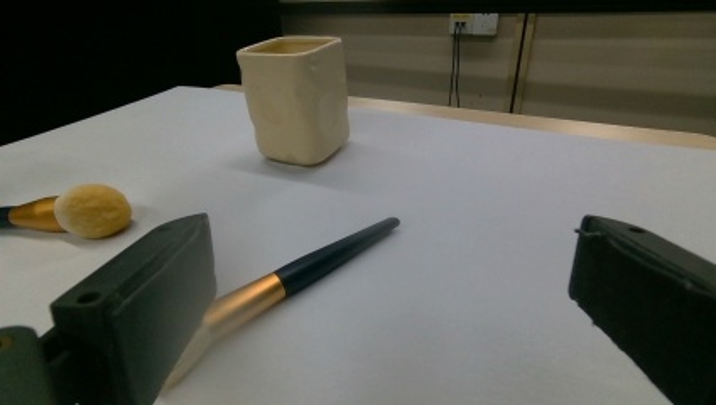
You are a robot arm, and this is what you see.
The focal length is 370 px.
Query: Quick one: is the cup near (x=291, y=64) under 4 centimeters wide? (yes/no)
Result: no
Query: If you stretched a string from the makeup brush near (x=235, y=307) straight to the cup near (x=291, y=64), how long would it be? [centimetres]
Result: 20.3
